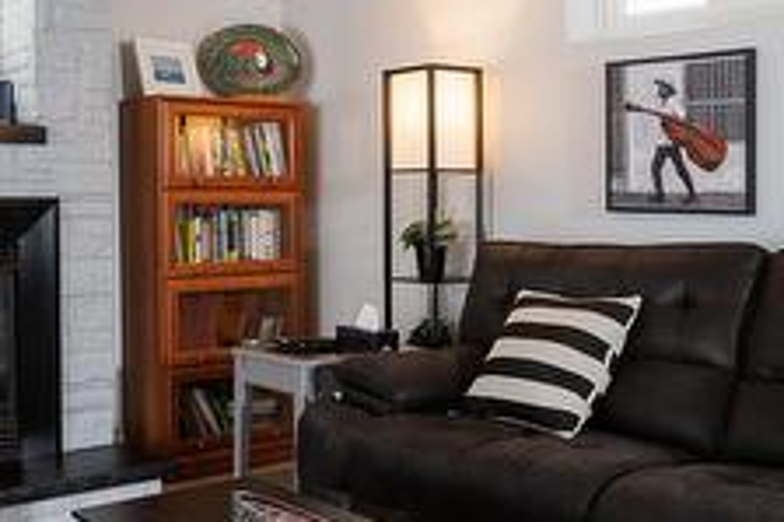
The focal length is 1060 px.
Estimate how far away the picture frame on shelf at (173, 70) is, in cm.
466.4
